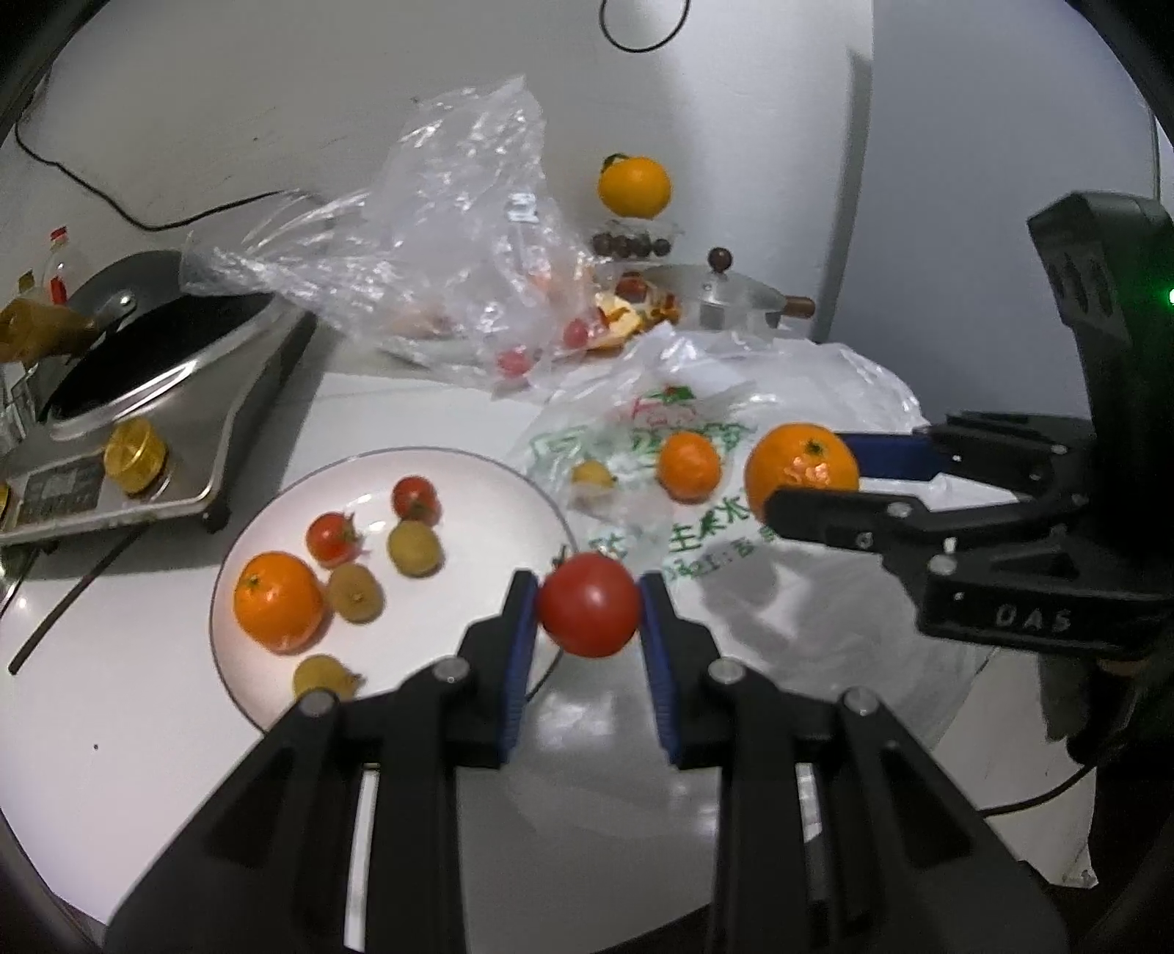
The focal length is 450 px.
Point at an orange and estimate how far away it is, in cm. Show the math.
Pixel: (687, 465)
Opposite edges: (688, 431), (688, 503)
Span in pixels = 503 - 431 = 72 px
Physical span: about 4.3 cm
Depth = focal length * physical span / span in pixels = 450 * 4.3 / 72 = 26.9 cm
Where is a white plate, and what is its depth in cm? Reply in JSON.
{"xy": [499, 525], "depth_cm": 22.8}
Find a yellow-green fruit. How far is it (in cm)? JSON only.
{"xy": [413, 548], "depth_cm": 19.5}
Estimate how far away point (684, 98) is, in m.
0.524
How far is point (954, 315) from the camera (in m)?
0.439
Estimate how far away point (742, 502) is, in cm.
27.6
